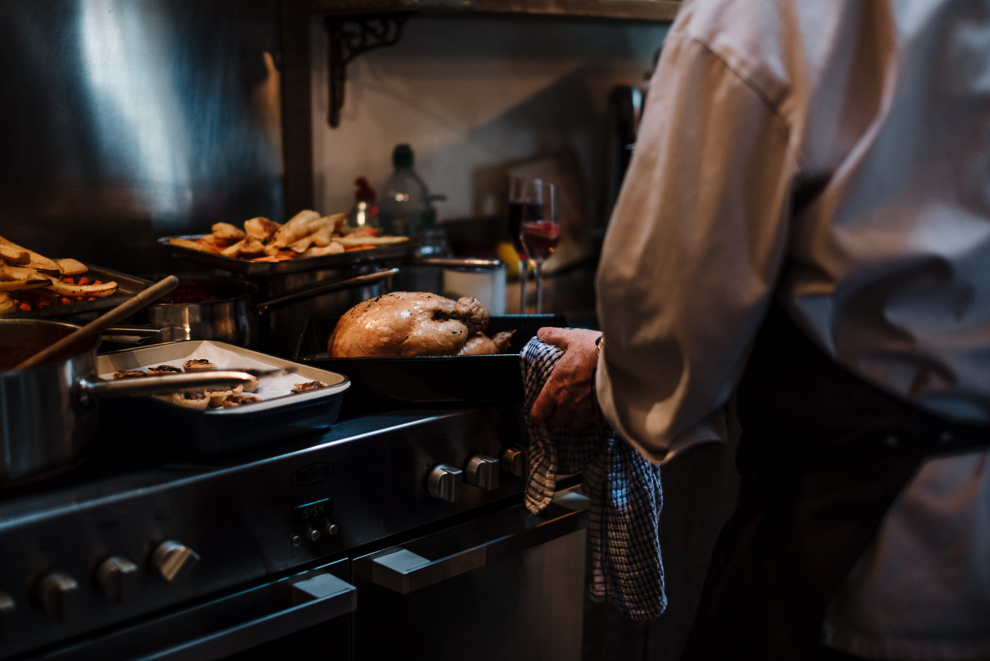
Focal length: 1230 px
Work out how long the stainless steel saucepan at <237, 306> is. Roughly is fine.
0.3 metres.
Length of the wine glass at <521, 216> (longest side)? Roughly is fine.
0.2 metres.
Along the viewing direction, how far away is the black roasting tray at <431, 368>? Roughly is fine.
1.4 metres.
